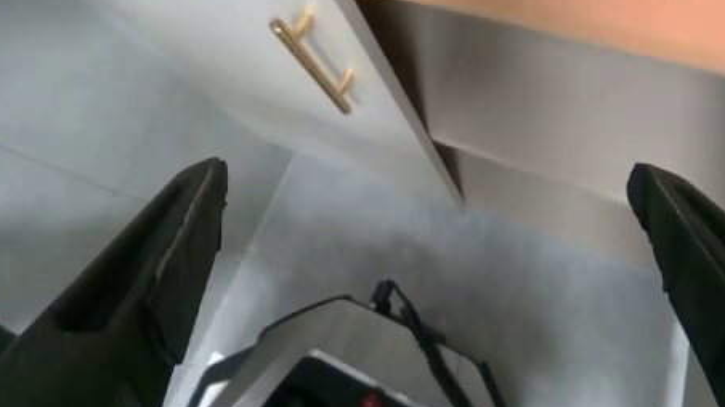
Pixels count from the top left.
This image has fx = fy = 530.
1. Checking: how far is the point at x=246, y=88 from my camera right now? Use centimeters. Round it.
Around 67 cm
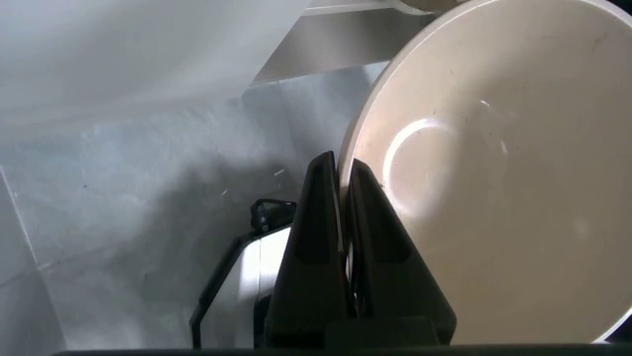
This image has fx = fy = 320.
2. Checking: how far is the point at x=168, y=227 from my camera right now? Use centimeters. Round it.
Around 67 cm
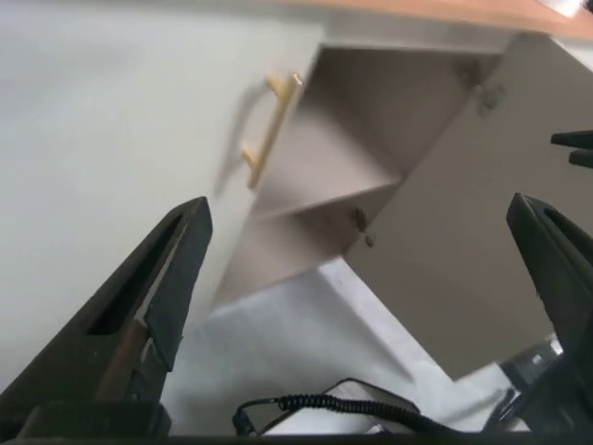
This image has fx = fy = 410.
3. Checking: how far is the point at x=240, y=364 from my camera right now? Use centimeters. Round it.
Around 88 cm
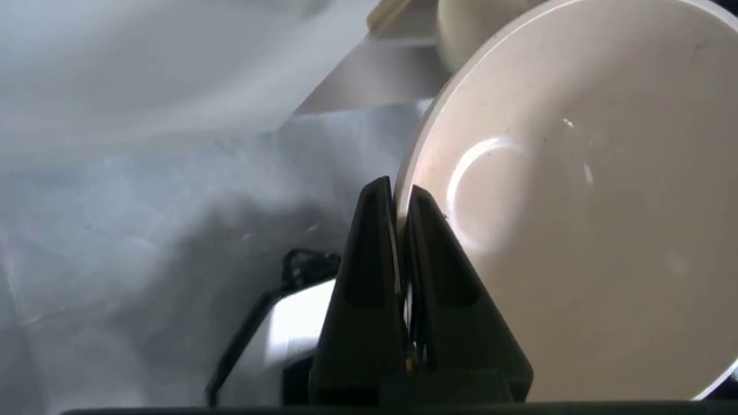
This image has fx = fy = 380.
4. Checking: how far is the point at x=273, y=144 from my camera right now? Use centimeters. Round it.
Around 72 cm
